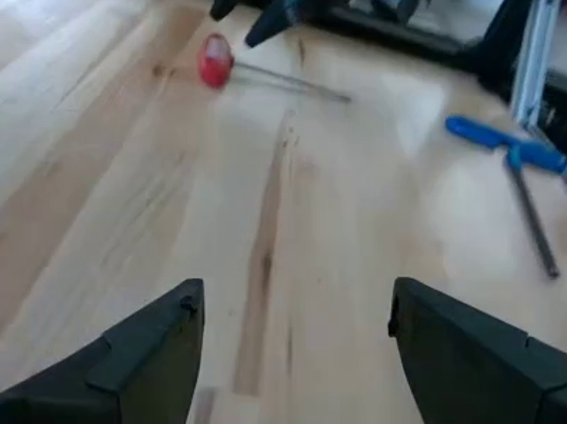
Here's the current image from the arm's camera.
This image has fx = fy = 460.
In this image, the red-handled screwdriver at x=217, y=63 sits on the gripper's left.
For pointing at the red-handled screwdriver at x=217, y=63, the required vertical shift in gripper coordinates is up.
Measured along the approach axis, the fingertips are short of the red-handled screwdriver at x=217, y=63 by 254 mm.
